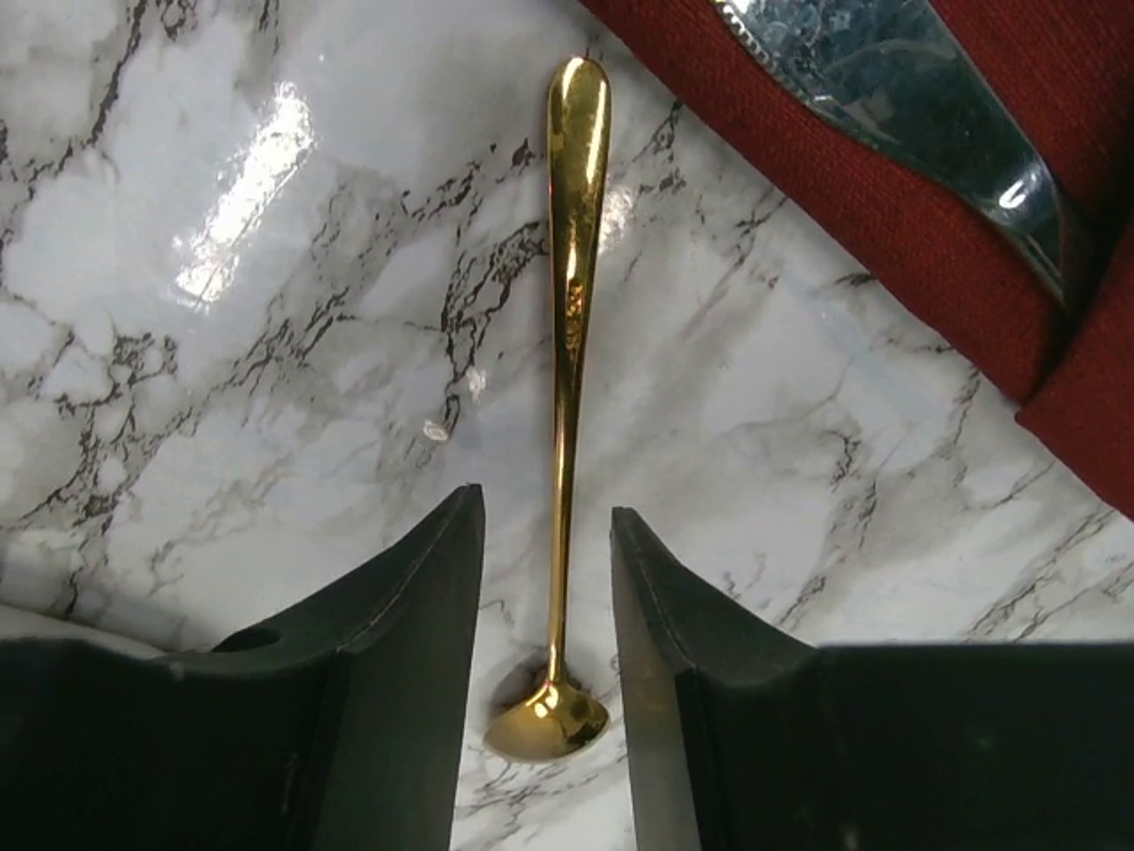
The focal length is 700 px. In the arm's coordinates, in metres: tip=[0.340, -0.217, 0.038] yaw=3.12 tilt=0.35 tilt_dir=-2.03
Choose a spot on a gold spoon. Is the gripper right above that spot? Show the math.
Gold spoon: pixel (560, 718)
Going straight down, the gripper lands at: (532, 467)
Offset right in the picture ≈ 0.005 m
Offset up in the picture ≈ -0.097 m
Picture right, in the arm's axes = (cos(yaw), sin(yaw)) = (cos(3.12), sin(3.12)) = (-1.000, 0.022)
Picture up, in the arm's axes = (-sin(yaw), cos(yaw)) = (-0.022, -1.000)
Move = offset right × picture right + offset up × picture up = 0.005 × (-1.000, 0.022) + (-0.097) × (-0.022, -1.000) = (-0.003, 0.097) m
Goal = tip + move = (0.340, -0.217) + (-0.003, 0.097) = (0.337, -0.120) m
Distance to move = √((-0.003)² + 0.097²) = 0.097 m
Lined up (within 0.02 m)? 0.097 ≥ 0.02, so no
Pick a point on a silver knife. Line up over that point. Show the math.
Silver knife: pixel (876, 66)
Going straight down, the gripper lands at: (532, 467)
Offset right in the picture ≈ 0.055 m
Offset up in the picture ≈ 0.086 m
Picture right, in the arm's axes = (cos(yaw), sin(yaw)) = (cos(3.12), sin(3.12)) = (-1.000, 0.022)
Picture up, in the arm's axes = (-sin(yaw), cos(yaw)) = (-0.022, -1.000)
Move = offset right × picture right + offset up × picture up = 0.055 × (-1.000, 0.022) + 0.086 × (-0.022, -1.000) = (-0.057, -0.085) m
Goal = tip + move = (0.340, -0.217) + (-0.057, -0.085) = (0.283, -0.302) m
Distance to move = √((-0.057)² + (-0.085)²) = 0.102 m
Lined up before moving (within 0.02 m)? 0.102 ≥ 0.02, so no
